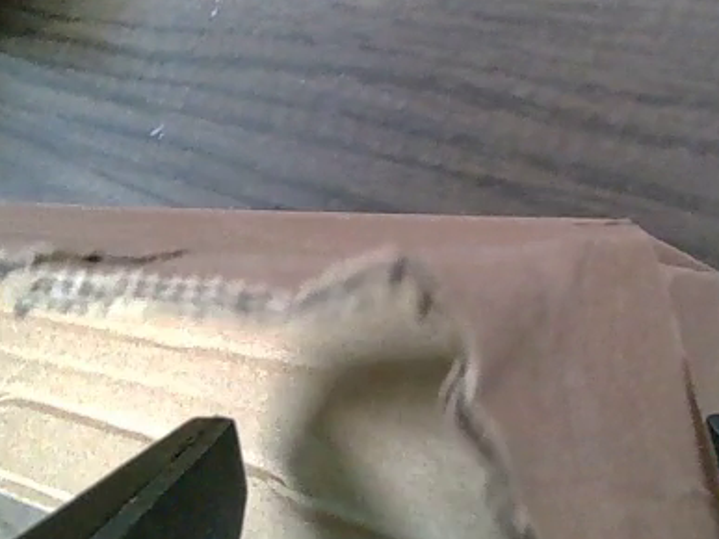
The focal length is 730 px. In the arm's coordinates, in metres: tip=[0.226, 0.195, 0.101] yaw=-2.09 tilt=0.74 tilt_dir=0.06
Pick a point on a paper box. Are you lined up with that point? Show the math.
Paper box: at (545, 504)
Where the gripper would land, going straight down: (469, 460)
Error right in the picture ≈ 0.014 m
Error up in the picture ≈ -0.002 m
Picture right, in the arm's axes = (cos(yaw), sin(yaw)) = (cos(-2.09), sin(-2.09)) = (-0.496, -0.868)
Picture up, in the arm's axes = (-sin(yaw), cos(yaw)) = (0.868, -0.496)
Move = error right × picture right + error up × picture up = 0.014 × (-0.496, -0.868) + (-0.002) × (0.868, -0.496) = (-0.009, -0.011) m
Goal = tip + move = (0.226, 0.195) + (-0.009, -0.011) = (0.217, 0.184) m
Length of the move = √((-0.009)² + (-0.011)²) = 0.014 m
Lined up (within 0.02 m)? 0.014 < 0.02, so yes
